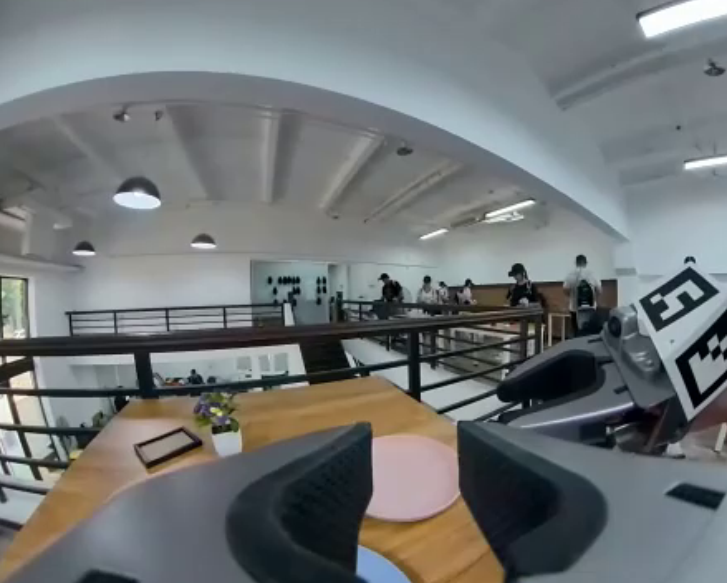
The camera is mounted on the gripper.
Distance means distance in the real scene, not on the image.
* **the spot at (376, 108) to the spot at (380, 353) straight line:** 4.2 m
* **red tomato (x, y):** can't see any red tomato
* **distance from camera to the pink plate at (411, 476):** 0.4 m
